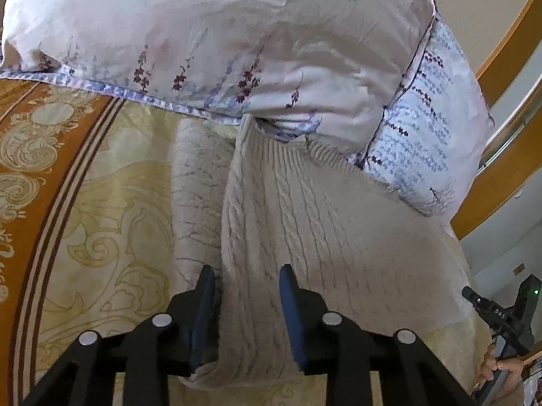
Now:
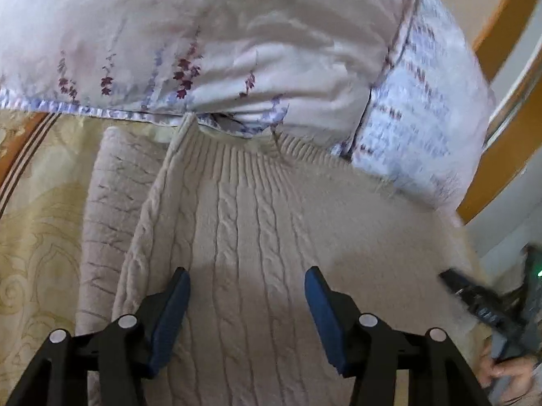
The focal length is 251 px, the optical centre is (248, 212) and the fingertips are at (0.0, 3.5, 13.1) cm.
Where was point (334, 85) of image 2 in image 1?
[357, 104]
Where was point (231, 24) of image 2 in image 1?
[287, 48]
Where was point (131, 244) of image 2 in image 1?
[223, 213]
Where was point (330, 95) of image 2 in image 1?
[353, 113]
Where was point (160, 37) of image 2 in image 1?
[232, 51]
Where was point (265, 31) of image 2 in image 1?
[310, 56]
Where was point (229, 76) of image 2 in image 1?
[279, 90]
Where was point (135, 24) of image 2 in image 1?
[215, 36]
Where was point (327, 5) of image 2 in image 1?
[360, 39]
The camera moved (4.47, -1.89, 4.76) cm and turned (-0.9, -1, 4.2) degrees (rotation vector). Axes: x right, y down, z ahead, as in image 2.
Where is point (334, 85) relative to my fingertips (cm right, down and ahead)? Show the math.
In image 1: (357, 104)
Lens distortion: too large to triangulate
Estimated depth ≈ 23.2 cm
Right of the camera ≈ 9.2 cm
Down from the camera ≈ -13.6 cm
Offset = (right, down, depth) - fingertips = (9.2, -13.6, 23.2) - (0.0, 3.5, 13.1) = (9.2, -17.1, 10.1) cm
Is that point where the fingertips would close? no
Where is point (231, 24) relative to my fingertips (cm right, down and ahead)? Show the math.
In image 1: (287, 48)
Lens distortion: too large to triangulate
Estimated depth ≈ 16.0 cm
Right of the camera ≈ -1.3 cm
Down from the camera ≈ -15.0 cm
Offset = (right, down, depth) - fingertips = (-1.3, -15.0, 16.0) - (0.0, 3.5, 13.1) = (-1.3, -18.5, 2.9) cm
Is that point where the fingertips would close? no
